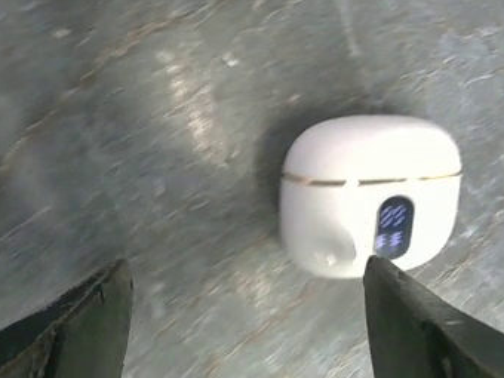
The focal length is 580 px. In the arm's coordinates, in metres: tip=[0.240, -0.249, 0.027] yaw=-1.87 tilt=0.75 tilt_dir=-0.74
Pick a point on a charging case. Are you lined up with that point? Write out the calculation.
Charging case: at (369, 189)
Going straight down, the gripper lands at: (225, 255)
Error right in the image ≈ 0.031 m
Error up in the image ≈ 0.021 m
Image right, in the arm's axes = (cos(yaw), sin(yaw)) = (cos(-1.87), sin(-1.87)) = (-0.295, -0.956)
Image up, in the arm's axes = (-sin(yaw), cos(yaw)) = (0.956, -0.295)
Move = error right × image right + error up × image up = 0.031 × (-0.295, -0.956) + 0.021 × (0.956, -0.295) = (0.011, -0.036) m
Target = tip + move = (0.240, -0.249) + (0.011, -0.036) = (0.251, -0.285) m
Length of the move = √(0.011² + (-0.036)²) = 0.038 m
Lined up (within 0.02 m)? 0.038 ≥ 0.02, so no
